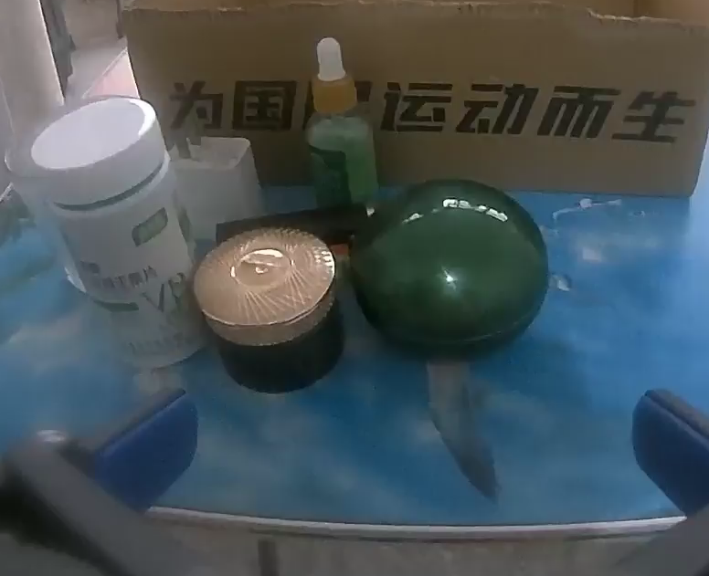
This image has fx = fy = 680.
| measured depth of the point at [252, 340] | 10.4 in |
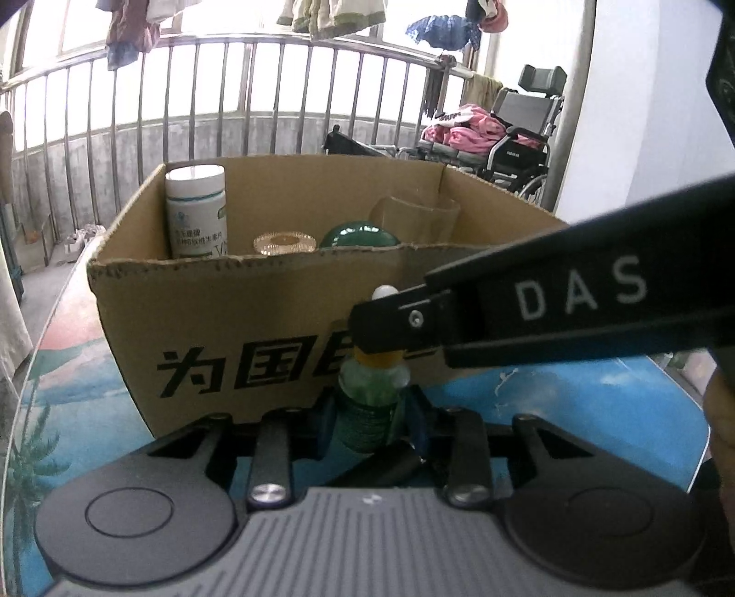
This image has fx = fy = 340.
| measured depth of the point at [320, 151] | 71.5 in |
